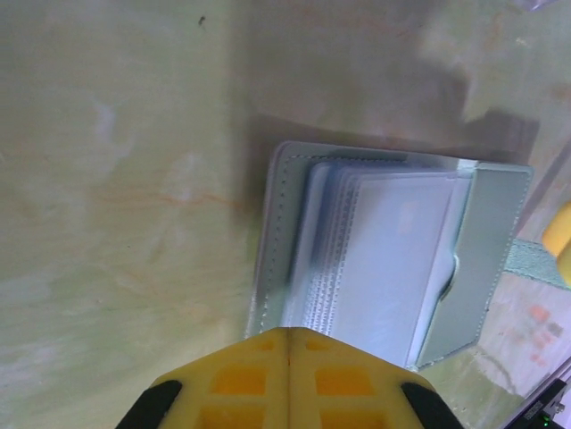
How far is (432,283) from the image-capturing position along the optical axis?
14.8 centimetres

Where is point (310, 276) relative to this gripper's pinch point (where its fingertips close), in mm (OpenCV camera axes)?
(6, -12, 3)

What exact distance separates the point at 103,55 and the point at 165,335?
66mm

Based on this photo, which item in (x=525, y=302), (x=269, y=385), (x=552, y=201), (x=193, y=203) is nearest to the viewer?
(x=269, y=385)

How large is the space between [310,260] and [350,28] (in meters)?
0.064

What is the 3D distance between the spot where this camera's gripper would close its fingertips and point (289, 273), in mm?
14

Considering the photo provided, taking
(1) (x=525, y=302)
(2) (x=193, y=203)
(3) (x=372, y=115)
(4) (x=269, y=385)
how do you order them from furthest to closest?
(1) (x=525, y=302) → (3) (x=372, y=115) → (2) (x=193, y=203) → (4) (x=269, y=385)

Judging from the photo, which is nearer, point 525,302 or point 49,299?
point 49,299

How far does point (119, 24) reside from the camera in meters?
0.064

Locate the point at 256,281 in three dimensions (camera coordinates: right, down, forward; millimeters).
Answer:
(-8, 18, 96)

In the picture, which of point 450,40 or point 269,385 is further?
point 450,40

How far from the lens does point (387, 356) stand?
138 millimetres

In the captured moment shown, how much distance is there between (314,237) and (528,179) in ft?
0.463

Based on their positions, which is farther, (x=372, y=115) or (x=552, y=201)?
(x=552, y=201)

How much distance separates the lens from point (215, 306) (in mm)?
97

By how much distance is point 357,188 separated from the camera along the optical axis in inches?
3.79

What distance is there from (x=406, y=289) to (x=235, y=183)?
0.257 ft

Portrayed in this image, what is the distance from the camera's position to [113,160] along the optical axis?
0.071m

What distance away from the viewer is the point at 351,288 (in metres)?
0.109

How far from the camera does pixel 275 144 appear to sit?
92mm

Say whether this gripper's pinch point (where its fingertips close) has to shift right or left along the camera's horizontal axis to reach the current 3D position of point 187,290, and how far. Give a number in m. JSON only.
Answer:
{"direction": "left", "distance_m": 0.026}

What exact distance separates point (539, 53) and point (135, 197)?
0.185m

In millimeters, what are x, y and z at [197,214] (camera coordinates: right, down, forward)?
(-21, 0, 85)

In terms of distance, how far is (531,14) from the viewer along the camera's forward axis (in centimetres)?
14.5

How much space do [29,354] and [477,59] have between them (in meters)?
0.166

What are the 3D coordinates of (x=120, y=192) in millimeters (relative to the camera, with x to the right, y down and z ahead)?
(-35, -5, 74)

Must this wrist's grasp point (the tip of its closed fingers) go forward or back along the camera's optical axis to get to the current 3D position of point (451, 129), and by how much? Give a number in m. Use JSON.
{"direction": "forward", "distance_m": 0.041}
